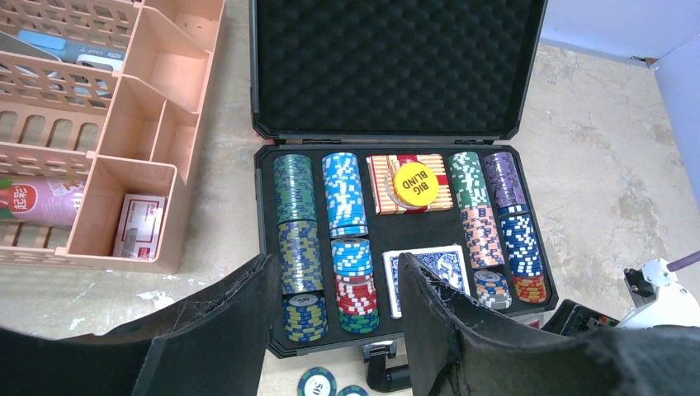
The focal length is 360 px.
**Question:** How far away is the lid seen at (382, 69) from the hand's fingertips in centimetres? Format: JSON
**Answer:** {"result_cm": 30.5}

